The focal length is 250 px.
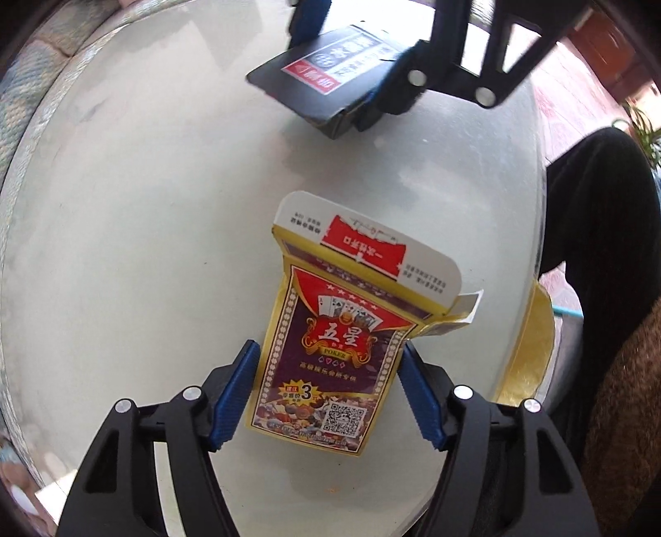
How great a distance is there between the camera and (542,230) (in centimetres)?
12.5

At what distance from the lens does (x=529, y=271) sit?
0.124m

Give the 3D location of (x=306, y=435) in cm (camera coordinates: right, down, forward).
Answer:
(-1.0, 7.4, 10.2)

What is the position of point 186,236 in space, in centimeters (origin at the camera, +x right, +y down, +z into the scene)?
(-8.1, -2.4, 13.0)

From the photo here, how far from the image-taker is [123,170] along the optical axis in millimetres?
135

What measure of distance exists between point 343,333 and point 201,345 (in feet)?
0.269

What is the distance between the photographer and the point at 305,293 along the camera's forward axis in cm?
9.9

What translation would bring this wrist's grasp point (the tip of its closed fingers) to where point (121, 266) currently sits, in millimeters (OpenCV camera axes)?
(-139, -42, 0)

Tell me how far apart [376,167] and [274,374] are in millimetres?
117

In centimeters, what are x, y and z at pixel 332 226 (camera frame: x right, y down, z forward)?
(0.2, -1.5, 7.4)

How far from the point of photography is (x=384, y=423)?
4.78 inches

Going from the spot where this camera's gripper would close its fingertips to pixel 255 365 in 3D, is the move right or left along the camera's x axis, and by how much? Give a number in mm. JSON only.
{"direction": "left", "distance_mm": 31}

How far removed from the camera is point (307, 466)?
0.121 metres

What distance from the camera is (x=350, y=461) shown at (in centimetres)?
12.0

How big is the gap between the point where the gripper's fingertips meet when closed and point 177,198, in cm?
12.5

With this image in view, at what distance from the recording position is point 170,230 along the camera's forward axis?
0.130 meters

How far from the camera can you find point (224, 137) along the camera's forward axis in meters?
0.132

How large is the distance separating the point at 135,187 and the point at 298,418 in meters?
0.180

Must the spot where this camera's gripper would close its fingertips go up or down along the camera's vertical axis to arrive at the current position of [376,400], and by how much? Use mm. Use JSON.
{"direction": "down", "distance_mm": 20}

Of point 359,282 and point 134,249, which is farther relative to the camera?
point 134,249

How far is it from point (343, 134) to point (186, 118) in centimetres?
11.5

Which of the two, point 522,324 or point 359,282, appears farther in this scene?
point 522,324

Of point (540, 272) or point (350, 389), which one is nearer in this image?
point (350, 389)

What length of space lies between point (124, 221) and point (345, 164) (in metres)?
0.154
